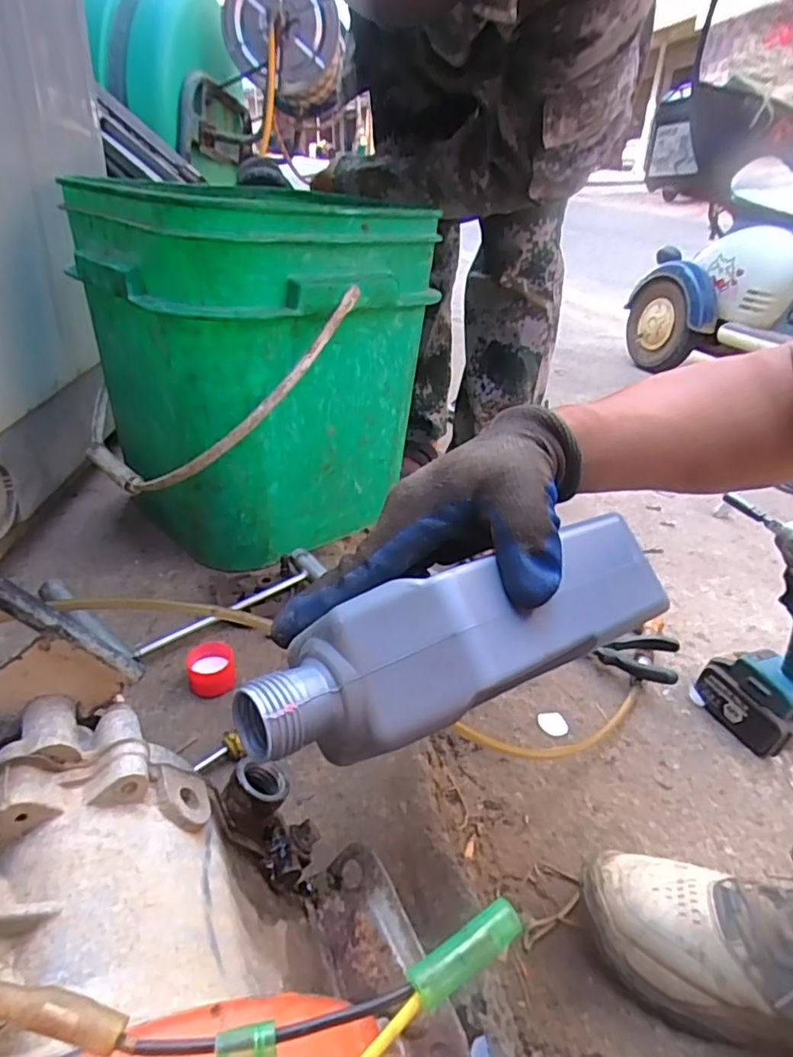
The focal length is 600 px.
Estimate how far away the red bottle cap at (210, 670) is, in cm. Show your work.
Edge pixels: (210, 641), (210, 699)
True size: about 4.7 cm
Apparent size = 699 - 641 = 58 px
Distance from the camera = focal length * true size / apparent size = 600 * 4.7 / 58 = 48.6 cm
